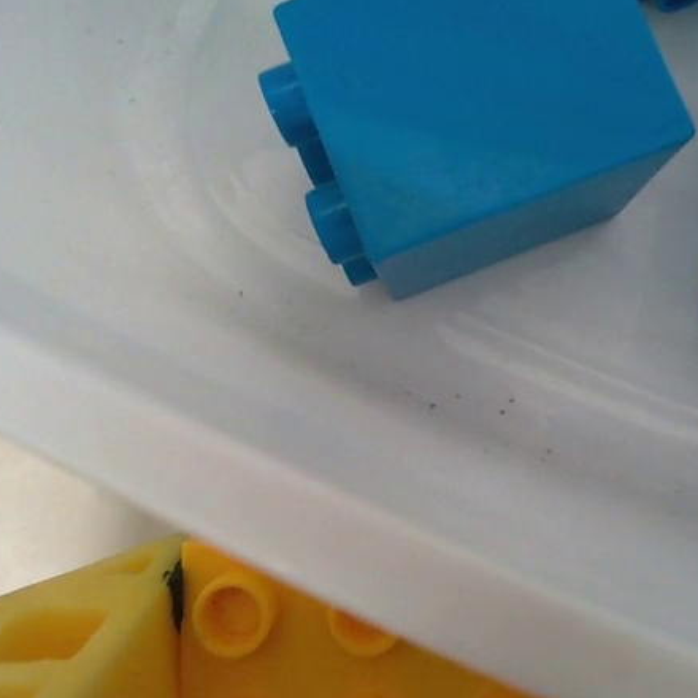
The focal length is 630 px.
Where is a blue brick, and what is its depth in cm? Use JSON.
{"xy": [476, 103], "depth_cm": 6.8}
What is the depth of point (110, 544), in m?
0.10
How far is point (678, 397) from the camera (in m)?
0.10
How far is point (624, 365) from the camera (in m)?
0.10
